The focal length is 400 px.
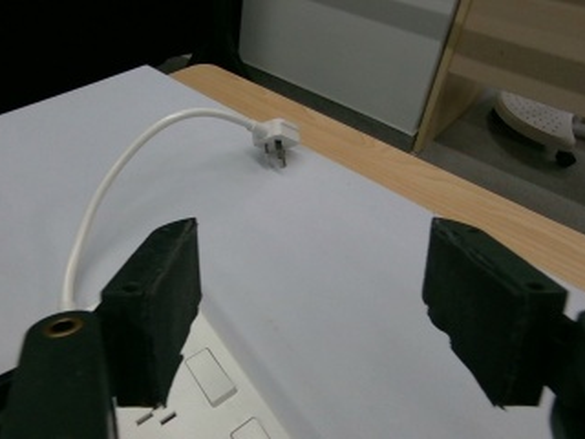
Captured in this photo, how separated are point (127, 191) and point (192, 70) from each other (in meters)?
0.291

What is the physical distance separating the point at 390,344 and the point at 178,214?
0.611 ft

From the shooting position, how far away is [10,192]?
322 mm

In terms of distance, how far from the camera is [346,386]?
22.8 centimetres

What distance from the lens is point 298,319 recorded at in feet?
0.844

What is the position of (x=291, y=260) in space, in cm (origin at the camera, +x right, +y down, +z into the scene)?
(-0.1, 3.0, 29.3)

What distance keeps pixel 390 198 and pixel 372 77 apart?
1228 mm

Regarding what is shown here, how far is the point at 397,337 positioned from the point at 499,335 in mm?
188

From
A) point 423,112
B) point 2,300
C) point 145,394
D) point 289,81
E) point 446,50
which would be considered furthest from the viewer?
point 289,81

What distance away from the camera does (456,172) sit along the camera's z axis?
4.743 feet

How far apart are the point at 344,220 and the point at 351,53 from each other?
4.201ft

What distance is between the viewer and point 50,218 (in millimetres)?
305

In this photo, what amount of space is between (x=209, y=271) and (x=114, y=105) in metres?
0.268

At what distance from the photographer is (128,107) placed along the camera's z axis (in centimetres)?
43.4

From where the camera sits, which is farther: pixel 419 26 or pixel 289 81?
pixel 289 81

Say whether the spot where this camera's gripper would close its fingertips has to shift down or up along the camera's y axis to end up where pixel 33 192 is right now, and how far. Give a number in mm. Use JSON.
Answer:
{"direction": "up", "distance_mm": 29}

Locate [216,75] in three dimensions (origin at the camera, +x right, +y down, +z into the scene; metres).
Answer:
(-0.106, -0.201, 0.551)

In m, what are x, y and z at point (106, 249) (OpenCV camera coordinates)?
(-0.136, 0.022, 0.286)

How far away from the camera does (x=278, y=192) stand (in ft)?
1.137

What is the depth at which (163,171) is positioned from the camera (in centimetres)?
35.8

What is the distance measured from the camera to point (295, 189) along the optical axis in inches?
13.86

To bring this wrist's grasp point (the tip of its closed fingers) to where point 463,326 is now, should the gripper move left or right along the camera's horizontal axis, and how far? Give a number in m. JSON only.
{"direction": "right", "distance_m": 0.032}

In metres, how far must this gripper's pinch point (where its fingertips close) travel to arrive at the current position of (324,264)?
0.182

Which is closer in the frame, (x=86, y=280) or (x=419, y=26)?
(x=86, y=280)

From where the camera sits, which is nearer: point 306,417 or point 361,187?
point 306,417

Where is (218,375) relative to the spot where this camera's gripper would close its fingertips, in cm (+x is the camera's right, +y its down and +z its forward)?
(-4.3, 7.3, 8.7)

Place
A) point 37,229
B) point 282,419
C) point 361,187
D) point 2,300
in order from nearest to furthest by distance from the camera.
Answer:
point 282,419, point 2,300, point 37,229, point 361,187
